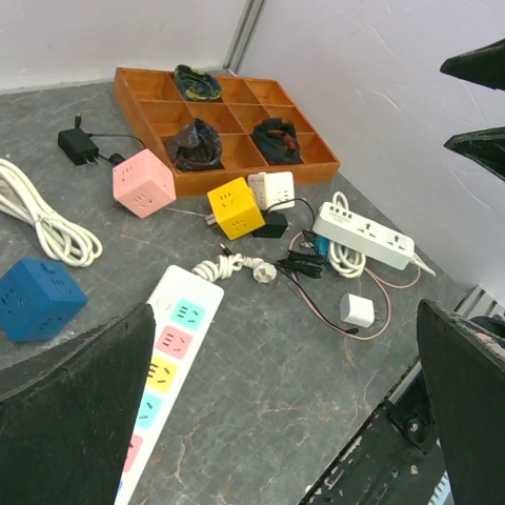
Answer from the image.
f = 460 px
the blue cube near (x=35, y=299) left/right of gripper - Left.
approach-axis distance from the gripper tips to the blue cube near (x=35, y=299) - 0.162 m.
